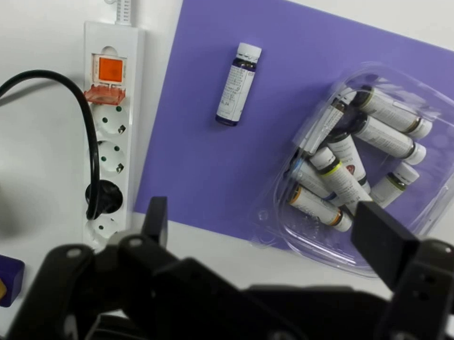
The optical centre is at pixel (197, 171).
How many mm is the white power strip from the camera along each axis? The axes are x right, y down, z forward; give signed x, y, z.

[-85, -45, 348]

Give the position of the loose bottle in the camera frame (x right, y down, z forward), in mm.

[39, -81, 334]

